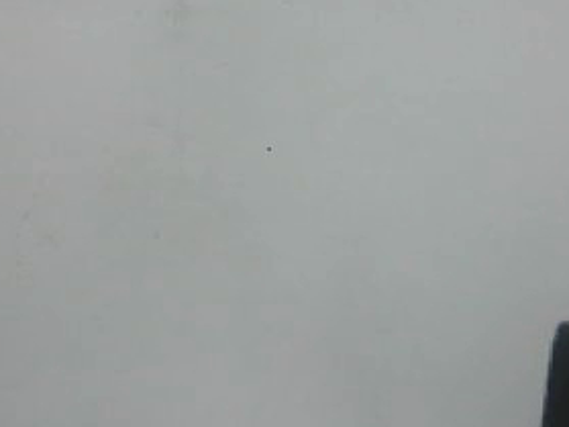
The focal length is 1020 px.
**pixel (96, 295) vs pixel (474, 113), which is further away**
pixel (474, 113)

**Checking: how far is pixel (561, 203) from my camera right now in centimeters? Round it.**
43

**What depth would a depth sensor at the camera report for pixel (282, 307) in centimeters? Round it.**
39

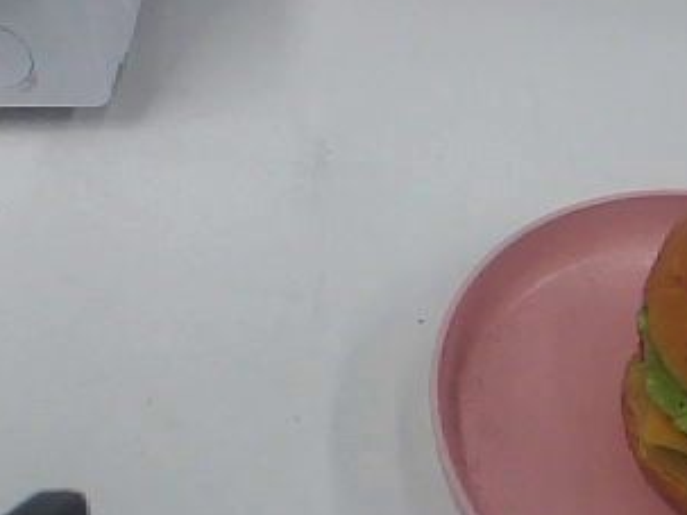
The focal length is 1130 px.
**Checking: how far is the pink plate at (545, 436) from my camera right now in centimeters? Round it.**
41

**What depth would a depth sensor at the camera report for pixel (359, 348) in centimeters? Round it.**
45

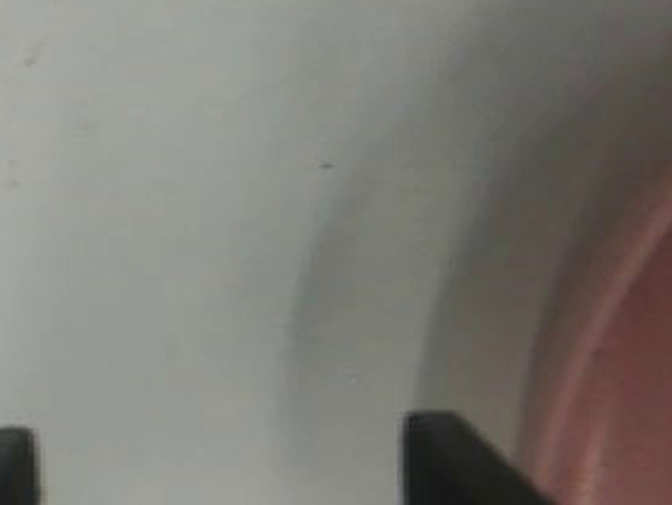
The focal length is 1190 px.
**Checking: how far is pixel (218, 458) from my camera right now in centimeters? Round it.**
20

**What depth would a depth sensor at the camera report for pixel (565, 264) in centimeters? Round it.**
21

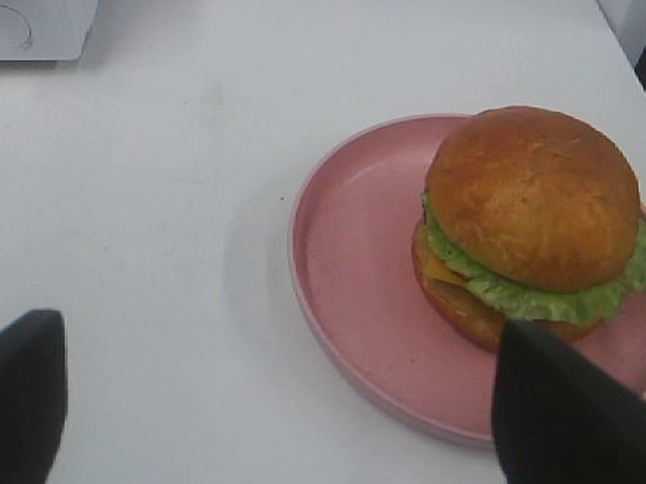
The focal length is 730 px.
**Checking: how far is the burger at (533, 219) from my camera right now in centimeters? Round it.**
34

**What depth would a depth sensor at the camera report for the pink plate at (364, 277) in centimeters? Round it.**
42

